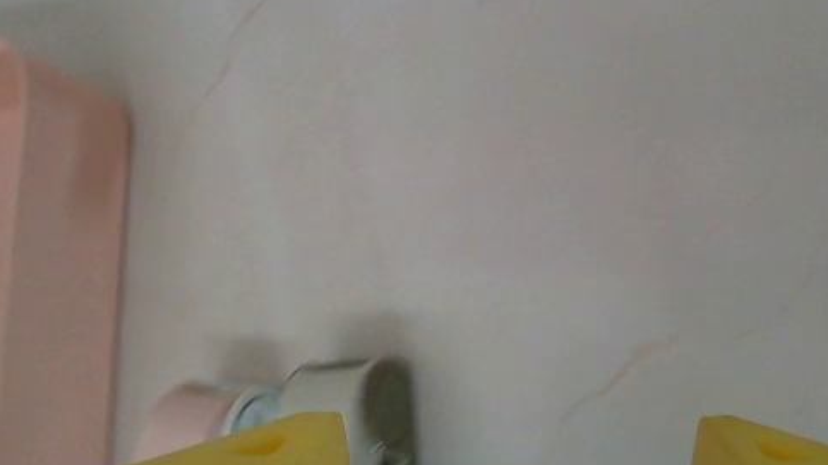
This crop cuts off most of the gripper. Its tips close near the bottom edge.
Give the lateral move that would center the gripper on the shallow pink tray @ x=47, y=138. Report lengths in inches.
Maybe 5.7 in left.
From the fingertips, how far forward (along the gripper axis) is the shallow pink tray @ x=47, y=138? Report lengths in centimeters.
Estimated 12.1 cm.
